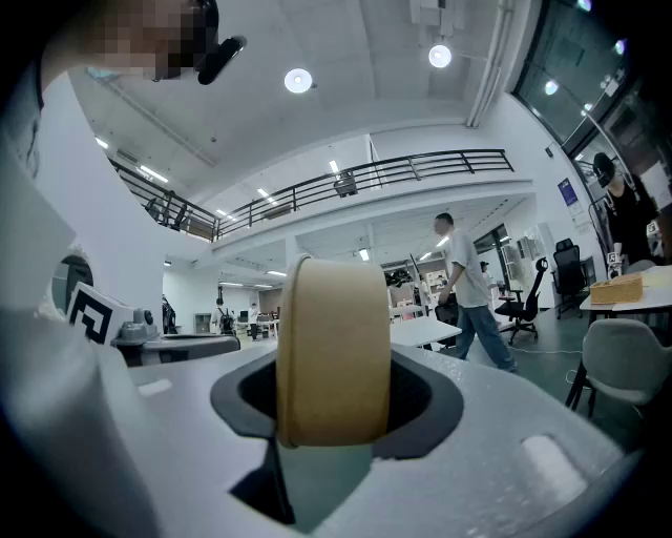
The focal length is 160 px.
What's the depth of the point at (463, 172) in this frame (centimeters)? 241.7
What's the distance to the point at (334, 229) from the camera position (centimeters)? 283.6
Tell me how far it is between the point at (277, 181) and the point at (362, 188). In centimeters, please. 424.0
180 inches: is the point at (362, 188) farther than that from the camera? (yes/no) No
